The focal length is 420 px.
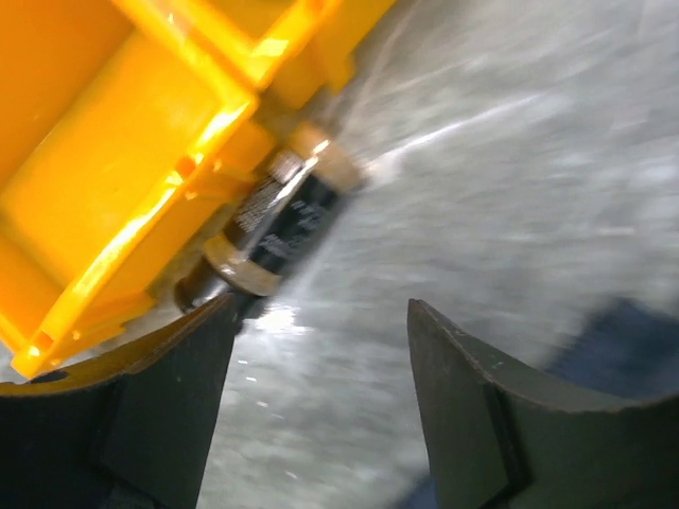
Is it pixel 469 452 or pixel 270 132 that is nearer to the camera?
pixel 469 452

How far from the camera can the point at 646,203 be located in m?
0.204

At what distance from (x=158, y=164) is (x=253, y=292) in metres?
0.094

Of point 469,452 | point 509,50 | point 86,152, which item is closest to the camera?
point 469,452

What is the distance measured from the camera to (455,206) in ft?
0.701

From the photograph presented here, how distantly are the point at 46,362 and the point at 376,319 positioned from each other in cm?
14.8

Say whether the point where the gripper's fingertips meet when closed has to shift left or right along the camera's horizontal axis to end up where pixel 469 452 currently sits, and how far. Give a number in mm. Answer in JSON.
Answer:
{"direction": "right", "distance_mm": 31}

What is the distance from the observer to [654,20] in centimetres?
19.8

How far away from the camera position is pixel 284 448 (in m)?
0.233

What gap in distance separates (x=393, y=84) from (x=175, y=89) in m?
0.115

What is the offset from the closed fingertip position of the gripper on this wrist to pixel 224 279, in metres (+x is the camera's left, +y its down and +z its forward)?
(0.046, -0.008, 0.040)

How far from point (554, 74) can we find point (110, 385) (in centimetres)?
22.8

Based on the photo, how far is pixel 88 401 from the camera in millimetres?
63

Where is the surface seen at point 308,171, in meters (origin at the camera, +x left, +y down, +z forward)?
(0.013, -0.038, 0.182)

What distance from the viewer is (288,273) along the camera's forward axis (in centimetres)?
22.5

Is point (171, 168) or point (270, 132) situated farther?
point (270, 132)

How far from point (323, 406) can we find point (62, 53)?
0.222 meters

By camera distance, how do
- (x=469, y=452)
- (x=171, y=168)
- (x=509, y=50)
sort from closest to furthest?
(x=469, y=452) < (x=171, y=168) < (x=509, y=50)

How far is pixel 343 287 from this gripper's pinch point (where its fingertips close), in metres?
0.074

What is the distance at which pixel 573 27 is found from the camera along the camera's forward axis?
202mm

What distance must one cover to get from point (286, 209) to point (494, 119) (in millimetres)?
115

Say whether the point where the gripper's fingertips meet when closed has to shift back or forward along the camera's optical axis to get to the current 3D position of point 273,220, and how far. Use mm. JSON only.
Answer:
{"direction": "forward", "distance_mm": 36}

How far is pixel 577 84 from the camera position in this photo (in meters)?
0.203

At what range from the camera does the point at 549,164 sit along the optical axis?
20.8 centimetres

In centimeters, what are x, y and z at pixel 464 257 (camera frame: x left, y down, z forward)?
(-6.5, 0.0, 21.5)

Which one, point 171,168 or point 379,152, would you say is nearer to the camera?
point 171,168

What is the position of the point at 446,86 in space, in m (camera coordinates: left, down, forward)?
(-0.055, -0.087, 0.210)
